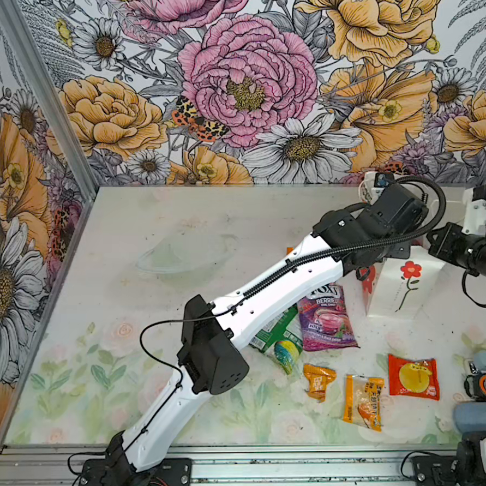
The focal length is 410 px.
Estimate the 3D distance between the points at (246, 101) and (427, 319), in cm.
68.9
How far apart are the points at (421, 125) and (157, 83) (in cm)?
69.4
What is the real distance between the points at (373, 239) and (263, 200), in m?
0.69
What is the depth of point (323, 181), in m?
1.26
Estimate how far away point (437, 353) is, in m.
0.92
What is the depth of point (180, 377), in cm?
58.8
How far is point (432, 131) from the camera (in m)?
1.13
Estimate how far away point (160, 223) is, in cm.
115.0
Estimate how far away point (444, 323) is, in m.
0.96
